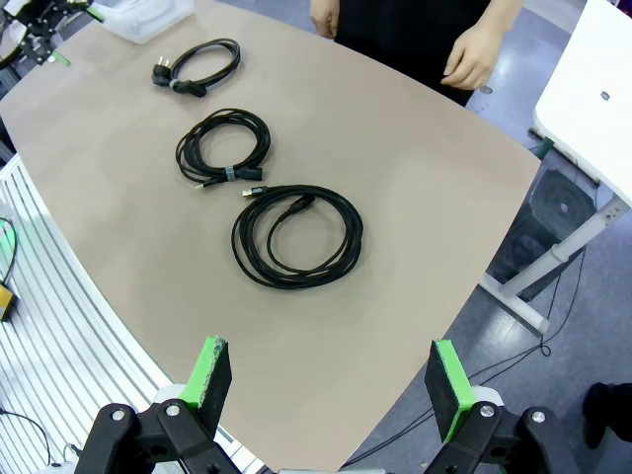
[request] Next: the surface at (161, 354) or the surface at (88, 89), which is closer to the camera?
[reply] the surface at (161, 354)
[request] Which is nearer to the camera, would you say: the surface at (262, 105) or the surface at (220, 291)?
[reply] the surface at (220, 291)
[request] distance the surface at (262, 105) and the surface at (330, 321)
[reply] 36.8 centimeters
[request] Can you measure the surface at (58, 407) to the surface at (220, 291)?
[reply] 45.9 centimeters
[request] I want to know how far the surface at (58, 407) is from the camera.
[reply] 51.0 centimeters
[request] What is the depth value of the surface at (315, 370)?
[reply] 39.7 centimeters
